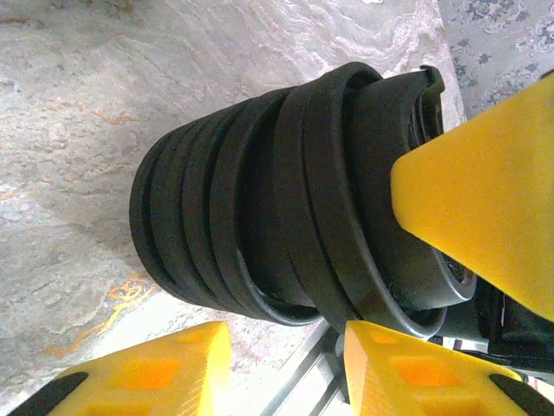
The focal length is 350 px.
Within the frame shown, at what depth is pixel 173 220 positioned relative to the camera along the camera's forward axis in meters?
0.12

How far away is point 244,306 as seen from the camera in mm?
105

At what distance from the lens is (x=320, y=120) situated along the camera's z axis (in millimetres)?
85

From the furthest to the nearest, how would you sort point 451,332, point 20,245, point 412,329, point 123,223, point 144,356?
point 451,332
point 123,223
point 20,245
point 412,329
point 144,356

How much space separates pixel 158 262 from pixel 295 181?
7.2 centimetres

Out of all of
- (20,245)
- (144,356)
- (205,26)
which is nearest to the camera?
(144,356)

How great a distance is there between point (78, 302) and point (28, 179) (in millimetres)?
47

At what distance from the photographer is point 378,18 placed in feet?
0.95

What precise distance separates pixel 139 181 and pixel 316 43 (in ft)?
0.52

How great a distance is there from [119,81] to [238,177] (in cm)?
8.3

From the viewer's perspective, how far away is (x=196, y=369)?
6.5 centimetres

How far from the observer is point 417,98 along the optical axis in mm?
94

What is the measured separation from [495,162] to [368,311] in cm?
5.0

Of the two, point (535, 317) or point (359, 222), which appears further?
point (535, 317)

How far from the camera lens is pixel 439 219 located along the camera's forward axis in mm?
66

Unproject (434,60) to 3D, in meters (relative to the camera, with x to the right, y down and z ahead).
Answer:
(0.167, -0.156, 0.362)

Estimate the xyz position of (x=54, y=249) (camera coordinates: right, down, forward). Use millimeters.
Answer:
(-80, 15, 124)

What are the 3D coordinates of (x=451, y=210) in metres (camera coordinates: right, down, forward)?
(0.032, 0.000, 0.063)

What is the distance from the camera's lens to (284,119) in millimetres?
94

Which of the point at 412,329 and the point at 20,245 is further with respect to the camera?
the point at 20,245

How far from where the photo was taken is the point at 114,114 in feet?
0.46

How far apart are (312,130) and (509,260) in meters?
0.05

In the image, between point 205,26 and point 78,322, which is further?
point 205,26
